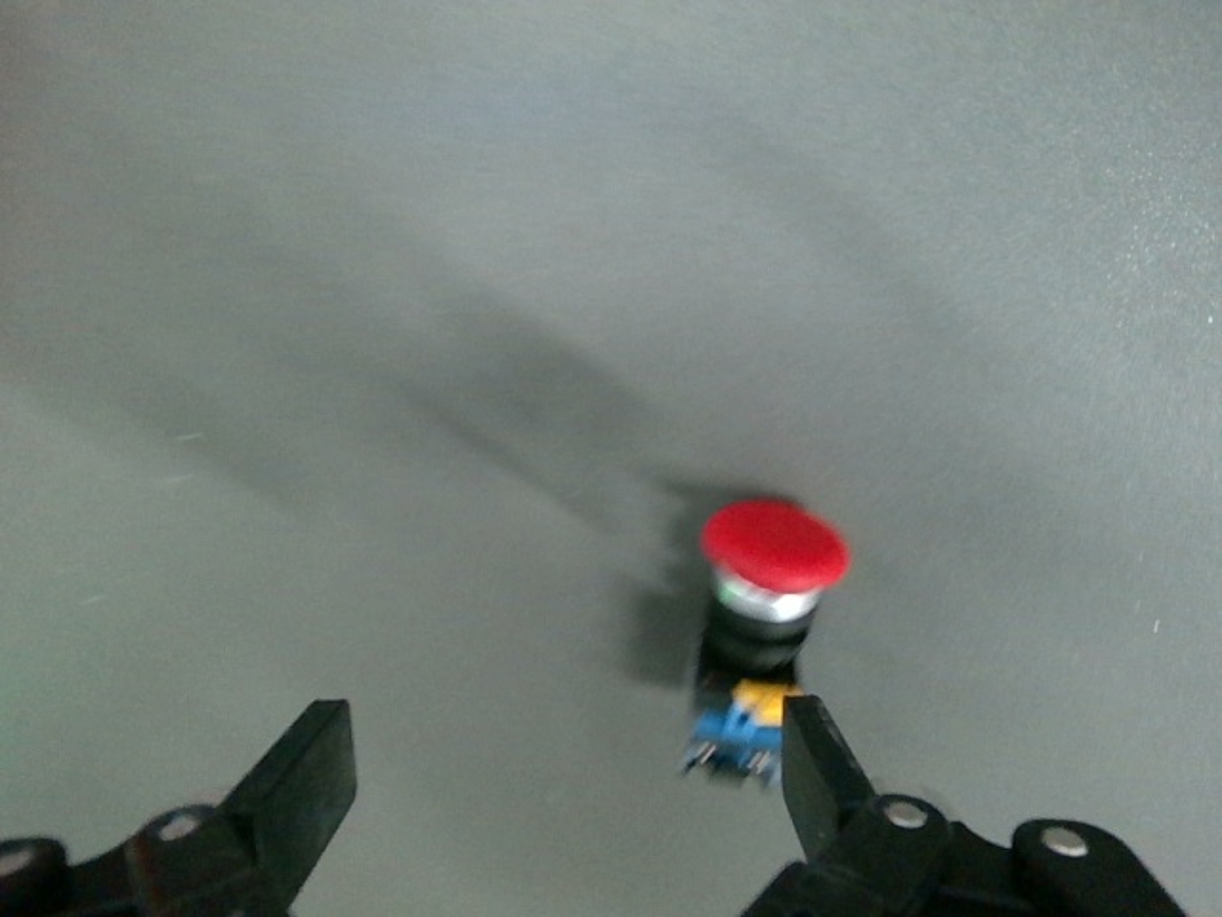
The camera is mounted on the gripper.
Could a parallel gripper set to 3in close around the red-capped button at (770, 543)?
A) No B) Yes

B)

